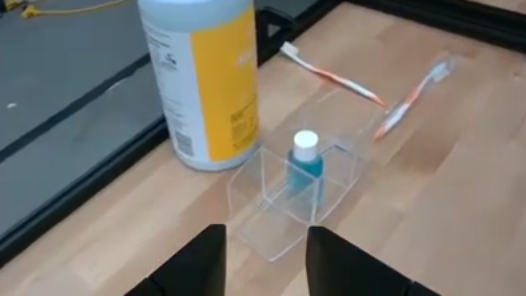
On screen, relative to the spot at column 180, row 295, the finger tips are higher.
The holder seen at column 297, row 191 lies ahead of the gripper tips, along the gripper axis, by 299 millimetres.
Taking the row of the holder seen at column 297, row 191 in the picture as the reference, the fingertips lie below it.
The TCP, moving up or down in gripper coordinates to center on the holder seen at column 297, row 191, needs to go 112 millimetres down.
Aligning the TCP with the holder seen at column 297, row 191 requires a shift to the right.
